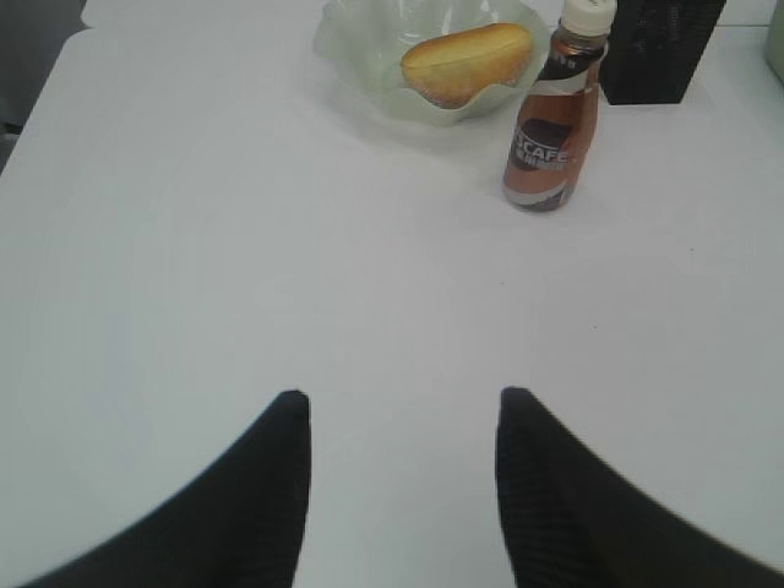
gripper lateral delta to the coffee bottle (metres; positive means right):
+0.11
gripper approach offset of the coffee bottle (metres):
0.33
